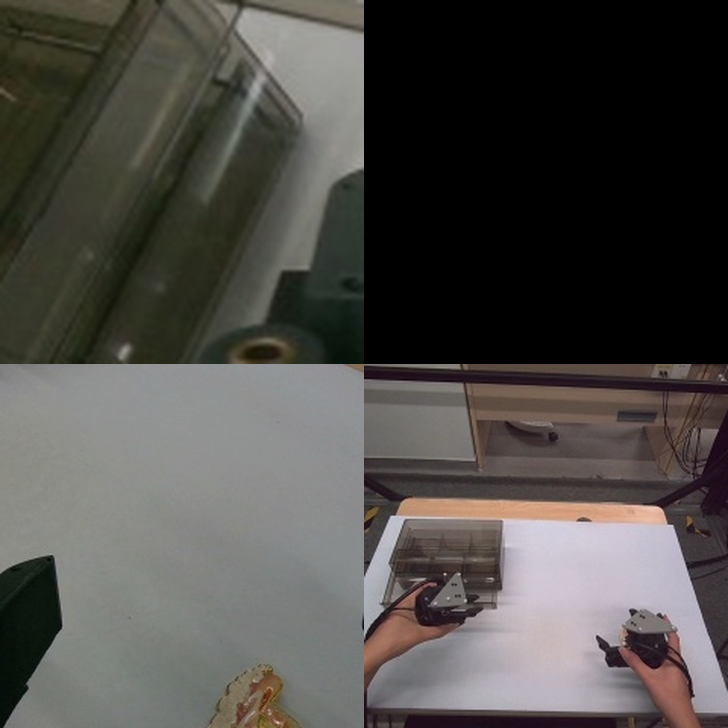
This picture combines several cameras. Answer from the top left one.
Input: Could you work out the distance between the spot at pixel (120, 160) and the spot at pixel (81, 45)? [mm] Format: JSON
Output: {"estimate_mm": 24}
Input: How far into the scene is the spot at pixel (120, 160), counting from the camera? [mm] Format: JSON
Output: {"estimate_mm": 161}
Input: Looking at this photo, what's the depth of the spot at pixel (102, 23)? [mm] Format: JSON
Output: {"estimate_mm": 150}
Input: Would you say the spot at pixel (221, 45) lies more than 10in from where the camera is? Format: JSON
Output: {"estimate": false}
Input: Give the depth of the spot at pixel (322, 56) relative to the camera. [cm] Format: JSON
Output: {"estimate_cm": 21.9}
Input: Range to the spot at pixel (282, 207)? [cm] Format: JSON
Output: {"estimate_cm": 20.4}
